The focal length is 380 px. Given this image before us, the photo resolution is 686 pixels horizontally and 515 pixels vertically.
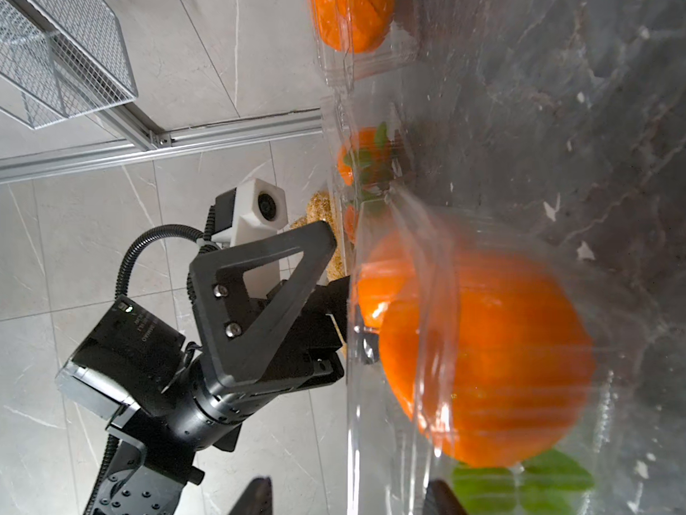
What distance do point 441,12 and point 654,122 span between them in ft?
0.57

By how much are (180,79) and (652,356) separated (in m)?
0.71

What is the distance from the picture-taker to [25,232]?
81.8 cm

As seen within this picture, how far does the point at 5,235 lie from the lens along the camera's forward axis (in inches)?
32.19

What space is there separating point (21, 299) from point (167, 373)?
79.0cm

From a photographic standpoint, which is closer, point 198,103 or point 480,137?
point 480,137

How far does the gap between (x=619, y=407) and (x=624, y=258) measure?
0.05 metres

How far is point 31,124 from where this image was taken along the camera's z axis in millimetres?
461

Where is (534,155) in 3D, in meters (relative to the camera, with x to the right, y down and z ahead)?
(0.083, -0.040, 0.163)

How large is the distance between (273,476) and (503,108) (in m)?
0.79

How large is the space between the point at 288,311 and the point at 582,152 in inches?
5.21

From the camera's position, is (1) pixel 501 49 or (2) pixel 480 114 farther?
(2) pixel 480 114

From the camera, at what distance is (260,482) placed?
0.282 ft

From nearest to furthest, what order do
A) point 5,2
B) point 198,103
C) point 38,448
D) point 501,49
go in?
point 501,49
point 5,2
point 198,103
point 38,448

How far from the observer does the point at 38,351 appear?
0.79m

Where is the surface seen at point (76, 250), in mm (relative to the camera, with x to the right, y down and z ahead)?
(-565, -12, 814)

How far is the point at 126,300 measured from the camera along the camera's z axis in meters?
0.26

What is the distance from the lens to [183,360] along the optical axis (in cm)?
26.0

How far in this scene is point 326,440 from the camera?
0.77 metres

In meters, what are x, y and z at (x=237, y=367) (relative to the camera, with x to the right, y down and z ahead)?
(-0.049, 0.048, 0.174)

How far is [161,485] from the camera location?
253 millimetres

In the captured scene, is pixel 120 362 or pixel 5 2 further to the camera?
pixel 5 2

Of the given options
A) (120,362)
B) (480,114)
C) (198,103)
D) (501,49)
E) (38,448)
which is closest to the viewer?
(501,49)
